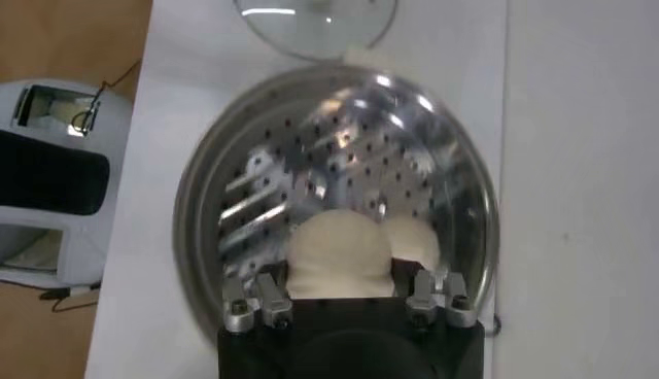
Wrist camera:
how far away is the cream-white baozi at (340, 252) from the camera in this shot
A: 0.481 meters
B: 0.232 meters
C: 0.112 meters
B: 0.232 meters

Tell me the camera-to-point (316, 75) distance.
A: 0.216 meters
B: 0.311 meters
B: 0.311 meters

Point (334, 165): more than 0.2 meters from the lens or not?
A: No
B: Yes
B: Yes

